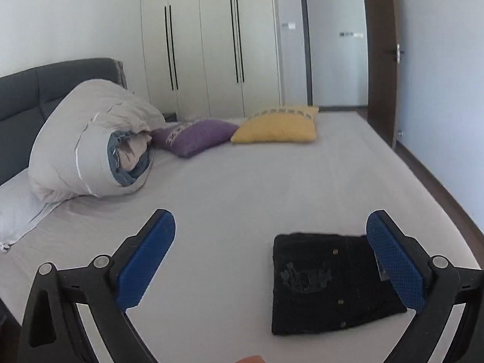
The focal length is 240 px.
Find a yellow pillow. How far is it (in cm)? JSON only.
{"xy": [282, 123], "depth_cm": 122.9}
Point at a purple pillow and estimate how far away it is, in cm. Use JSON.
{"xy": [185, 140], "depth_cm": 114.8}
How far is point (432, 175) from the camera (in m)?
1.789
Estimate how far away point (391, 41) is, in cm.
235.4
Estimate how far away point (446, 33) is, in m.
1.447
